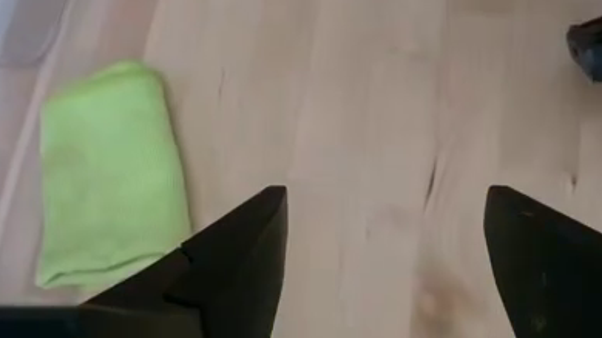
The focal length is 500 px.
**Question:** Find the gripper-frame vertical offset from the pointing axis to the green towel at pixel (116, 224). Use centimetres. Use signs: + is up.
**Answer:** -12.5

**Question:** How far forward of the tool tip is the green towel at pixel (116, 224), along the tool axis? Use centimetres.
**Answer:** 20.9

**Question:** Can you see if the green towel at pixel (116, 224) is left of the fingertips? True or false?
**Answer:** True.

